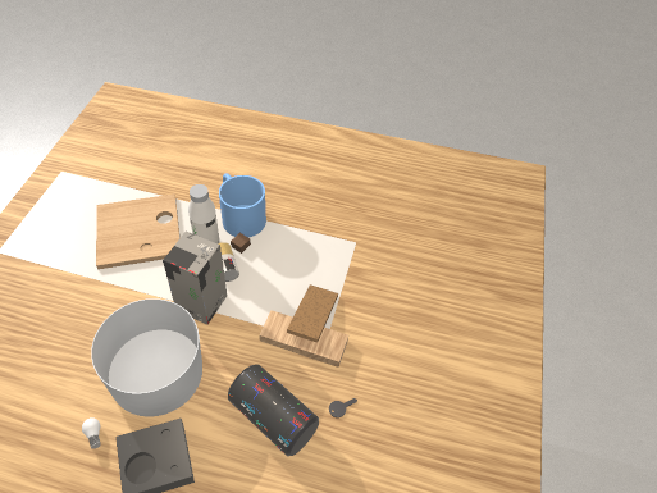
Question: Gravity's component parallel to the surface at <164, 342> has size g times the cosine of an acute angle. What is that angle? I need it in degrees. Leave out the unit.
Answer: 90

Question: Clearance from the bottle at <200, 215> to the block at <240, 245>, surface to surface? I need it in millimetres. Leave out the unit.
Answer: 21

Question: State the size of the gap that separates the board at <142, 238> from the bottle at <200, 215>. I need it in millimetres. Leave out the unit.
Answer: 24

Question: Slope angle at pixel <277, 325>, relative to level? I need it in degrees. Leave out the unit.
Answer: 0

